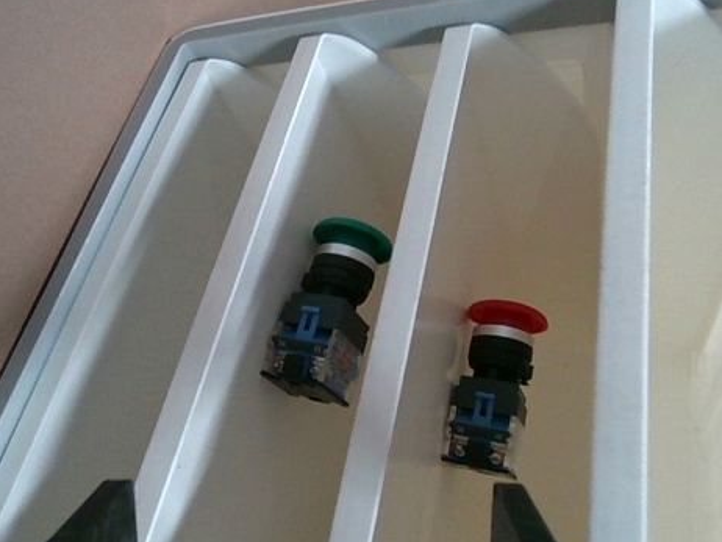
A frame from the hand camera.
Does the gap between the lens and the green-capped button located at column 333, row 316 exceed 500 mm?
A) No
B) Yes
A
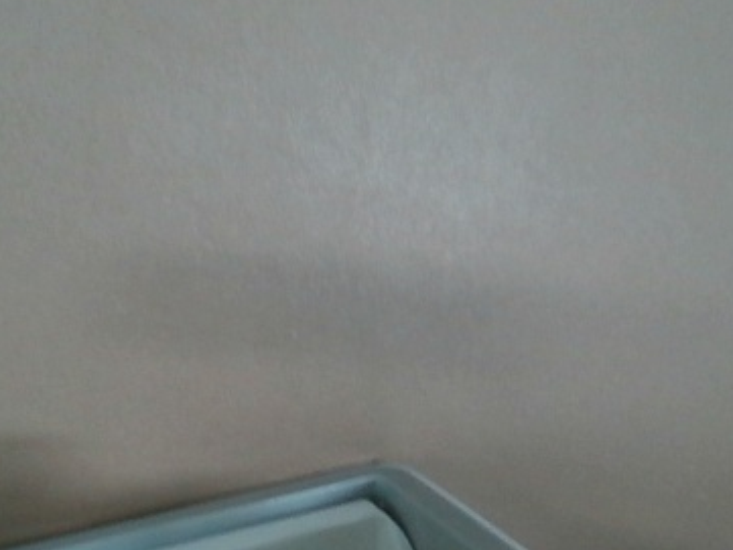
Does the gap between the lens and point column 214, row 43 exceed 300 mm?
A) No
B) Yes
A
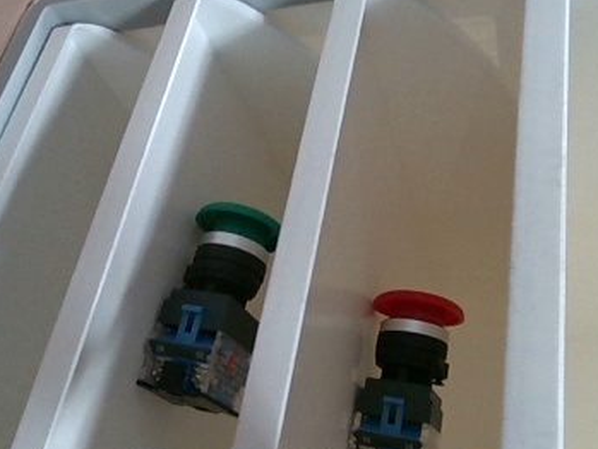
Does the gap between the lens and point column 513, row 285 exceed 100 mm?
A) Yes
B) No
A
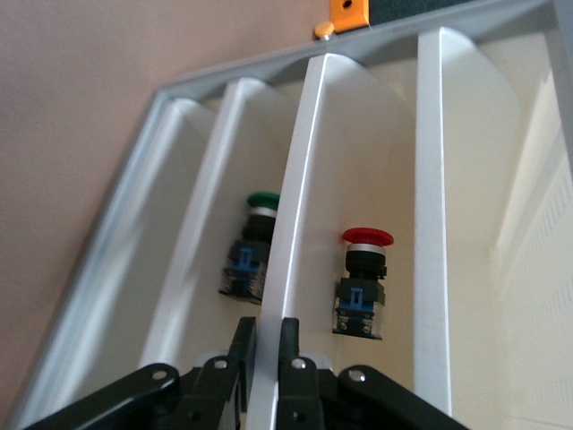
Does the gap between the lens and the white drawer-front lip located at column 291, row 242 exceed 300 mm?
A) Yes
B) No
B
